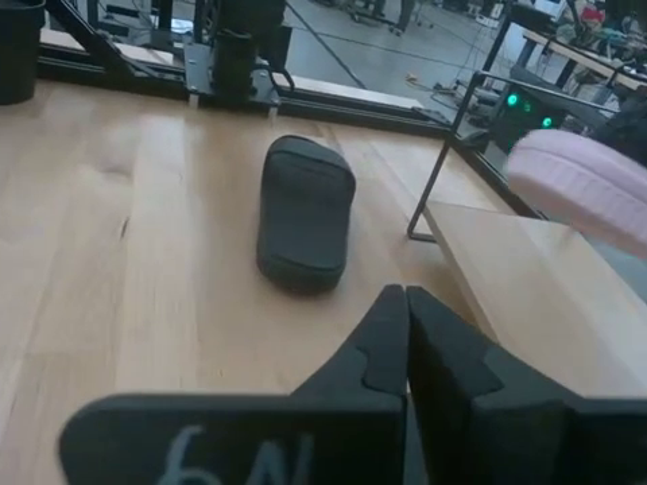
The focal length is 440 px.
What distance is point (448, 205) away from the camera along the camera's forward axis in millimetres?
457

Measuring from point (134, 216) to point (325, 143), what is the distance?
30.2 cm

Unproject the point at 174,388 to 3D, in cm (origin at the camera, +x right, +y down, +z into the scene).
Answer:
(-8.9, 8.8, 27.1)

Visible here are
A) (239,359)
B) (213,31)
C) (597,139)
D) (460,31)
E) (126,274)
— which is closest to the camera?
(597,139)

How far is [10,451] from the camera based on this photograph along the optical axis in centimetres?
22.6

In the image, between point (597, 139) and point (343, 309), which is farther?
point (343, 309)

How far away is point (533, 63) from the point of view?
3.698 meters

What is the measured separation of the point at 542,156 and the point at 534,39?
419.4 cm

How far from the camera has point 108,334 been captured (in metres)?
0.291

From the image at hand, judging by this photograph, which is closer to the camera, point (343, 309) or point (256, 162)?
point (343, 309)

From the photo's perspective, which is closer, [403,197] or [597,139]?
[597,139]

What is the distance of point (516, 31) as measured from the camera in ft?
12.090

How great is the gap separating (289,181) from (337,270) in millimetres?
114

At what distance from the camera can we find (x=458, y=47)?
4.542 m

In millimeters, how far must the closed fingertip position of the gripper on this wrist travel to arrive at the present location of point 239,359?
214

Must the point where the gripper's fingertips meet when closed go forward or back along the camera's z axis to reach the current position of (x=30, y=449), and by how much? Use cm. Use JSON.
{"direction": "forward", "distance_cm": 12.0}

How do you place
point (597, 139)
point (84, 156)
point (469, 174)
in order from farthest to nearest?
point (469, 174) > point (84, 156) > point (597, 139)

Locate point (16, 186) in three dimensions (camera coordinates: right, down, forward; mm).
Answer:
(-256, -47, 384)

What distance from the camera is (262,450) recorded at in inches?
1.40

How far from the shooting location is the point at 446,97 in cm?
389.7

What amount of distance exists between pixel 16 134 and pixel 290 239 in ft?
0.984

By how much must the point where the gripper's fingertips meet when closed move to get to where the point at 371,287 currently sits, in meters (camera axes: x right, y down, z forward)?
(0.025, 0.022, 0.283)

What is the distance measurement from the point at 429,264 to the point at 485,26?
4.762m

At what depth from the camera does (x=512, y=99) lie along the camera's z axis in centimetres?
347.1

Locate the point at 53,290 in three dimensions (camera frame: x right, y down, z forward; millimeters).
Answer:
(-182, 32, 309)

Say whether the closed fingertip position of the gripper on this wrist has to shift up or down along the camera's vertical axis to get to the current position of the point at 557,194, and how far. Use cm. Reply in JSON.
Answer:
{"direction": "up", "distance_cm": 3.8}

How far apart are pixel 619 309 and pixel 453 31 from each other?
4823 millimetres
